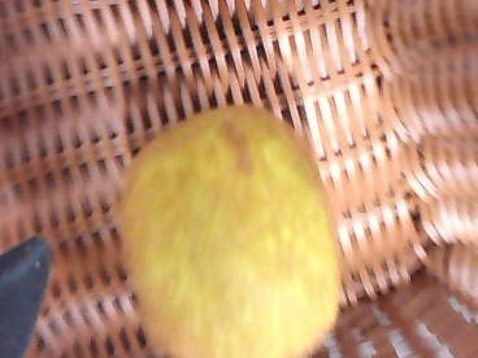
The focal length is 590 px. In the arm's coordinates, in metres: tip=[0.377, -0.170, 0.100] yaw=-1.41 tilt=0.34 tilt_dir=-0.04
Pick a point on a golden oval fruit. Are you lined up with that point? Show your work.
Golden oval fruit: pixel (230, 244)
Going straight down, the gripper lands at: (268, 228)
Gap right in the picture ≈ -0.010 m
Gap up in the picture ≈ -0.003 m
Picture right, in the arm's axes = (cos(yaw), sin(yaw)) = (cos(-1.41), sin(-1.41)) = (0.160, -0.987)
Picture up, in the arm's axes = (-sin(yaw), cos(yaw)) = (0.987, 0.160)
Move = gap right × picture right + gap up × picture up = -0.010 × (0.160, -0.987) + (-0.003) × (0.987, 0.160) = (-0.005, 0.009) m
Goal = tip + move = (0.377, -0.170) + (-0.005, 0.009) = (0.372, -0.161) m
Length of the move = √((-0.005)² + 0.009²) = 0.010 m
Lined up (within 0.02 m)? 0.010 < 0.02, so yes
